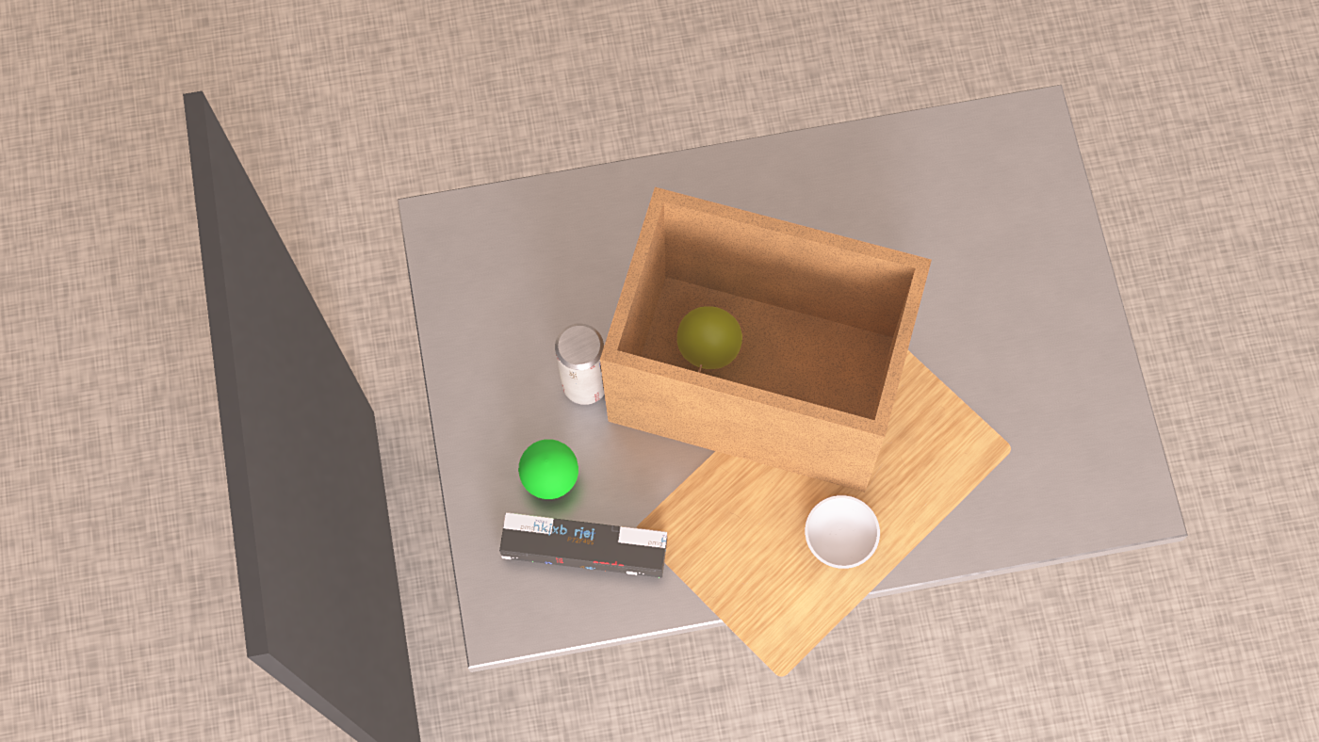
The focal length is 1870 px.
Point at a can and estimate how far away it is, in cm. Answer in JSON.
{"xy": [580, 362], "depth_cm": 200.1}
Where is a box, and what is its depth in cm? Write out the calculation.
Location: (583, 544)
Edge pixels: (502, 535), (665, 554)
Apparent span = √((665 − 502)² + (554 − 535)²) = 164 px
Physical span ≈ 17.9 cm
Distance from the camera = focal length × physical span / apparent span = 1870 × 17.9 / 164 = 204.1 cm
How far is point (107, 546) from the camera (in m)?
2.904
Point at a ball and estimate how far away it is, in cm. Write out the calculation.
Location: (548, 469)
Edge pixels: (518, 468), (578, 468)
Apparent span = 578 − 518 = 60 px
Physical span ≈ 6.5 cm
Distance from the camera = focal length × physical span / apparent span = 1870 × 6.5 / 60 = 202.6 cm
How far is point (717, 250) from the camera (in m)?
2.047
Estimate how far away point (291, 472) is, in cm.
204.2
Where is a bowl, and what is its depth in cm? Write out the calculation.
Location: (842, 532)
Edge pixels: (816, 506), (868, 558)
Apparent span = √((868 − 816)² + (558 − 506)²) = 74 px
Physical span ≈ 8.1 cm
Distance from the camera = focal length × physical span / apparent span = 1870 × 8.1 / 74 = 204.7 cm
